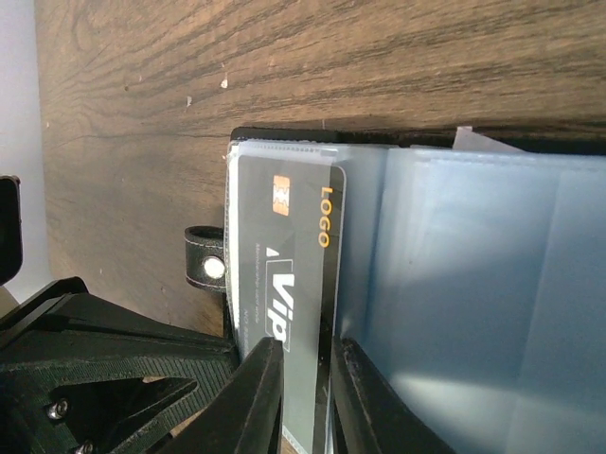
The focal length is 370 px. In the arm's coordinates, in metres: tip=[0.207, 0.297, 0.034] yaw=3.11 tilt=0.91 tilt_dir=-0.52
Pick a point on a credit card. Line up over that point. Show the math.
Credit card: pixel (289, 274)
Where the gripper would land: (322, 354)
Gap right in the image ≈ -0.013 m
Gap up in the image ≈ 0.020 m
Image right, in the arm's axes = (cos(yaw), sin(yaw)) = (cos(3.11), sin(3.11)) = (-1.000, 0.032)
Image up, in the arm's axes = (-sin(yaw), cos(yaw)) = (-0.032, -1.000)
Move = gap right * image right + gap up * image up = -0.013 * (-1.000, 0.032) + 0.020 * (-0.032, -1.000) = (0.012, -0.020) m
Goal = tip + move = (0.207, 0.297) + (0.012, -0.020) = (0.219, 0.277) m
Length of the move = sqrt(0.012^2 + (-0.020)^2) = 0.023 m
Lined up to begin with (within 0.02 m)? 0.023 >= 0.02, so no
